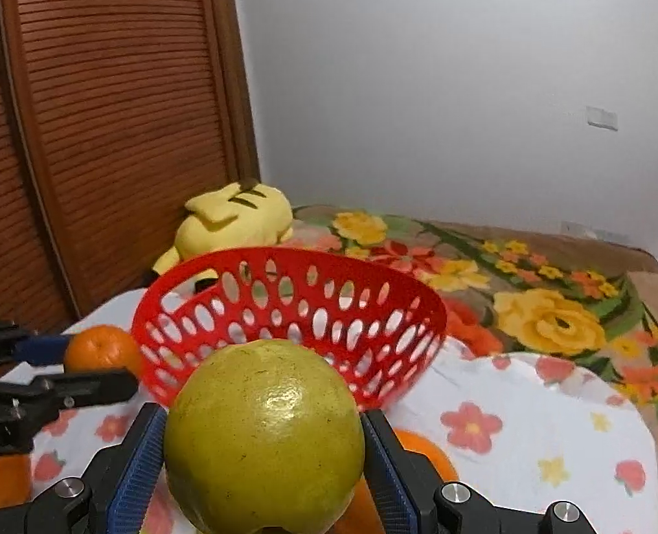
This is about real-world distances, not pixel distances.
[INFO] Distance (pixel (249,96), pixel (212,188)): 1.21 m.
[INFO] nearest to cam (pixel (473,193)|pixel (212,188)): Pixel (212,188).
[INFO] camera depth of pixel (249,96): 2.18 m.
[INFO] pixel (285,217) depth estimate: 1.26 m.
[INFO] pixel (464,64) range from camera: 1.72 m.
